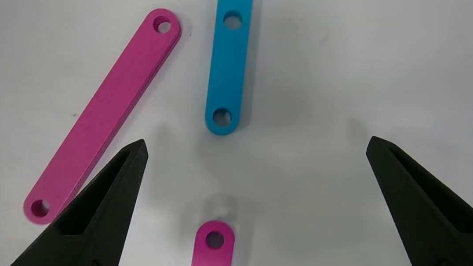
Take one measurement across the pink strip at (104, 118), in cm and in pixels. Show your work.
True size: about 1.9 cm
Edges: (86, 106), (118, 128)
Size in the image = sqrt((118 - 86)^2 + (128 - 106)^2) = 39 px
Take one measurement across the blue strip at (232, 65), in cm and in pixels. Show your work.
True size: about 1.8 cm
Edges: (210, 63), (245, 67)
Size in the image = sqrt((245 - 210)^2 + (67 - 63)^2) = 35 px
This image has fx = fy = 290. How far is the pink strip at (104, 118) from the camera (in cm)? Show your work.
Depth = focal length * true size / size in the image = 290 * 1.9 / 39 = 14.1 cm
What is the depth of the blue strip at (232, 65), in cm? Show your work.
Depth = focal length * true size / size in the image = 290 * 1.8 / 35 = 14.9 cm
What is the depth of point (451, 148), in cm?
15.8
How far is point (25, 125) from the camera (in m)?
0.151
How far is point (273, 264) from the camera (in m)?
0.155
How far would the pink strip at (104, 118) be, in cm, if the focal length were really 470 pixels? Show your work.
Depth = focal length * true size / size in the image = 470 * 1.9 / 39 = 22.9 cm
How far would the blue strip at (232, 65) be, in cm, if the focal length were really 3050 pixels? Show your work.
Depth = focal length * true size / size in the image = 3050 * 1.8 / 35 = 156.9 cm
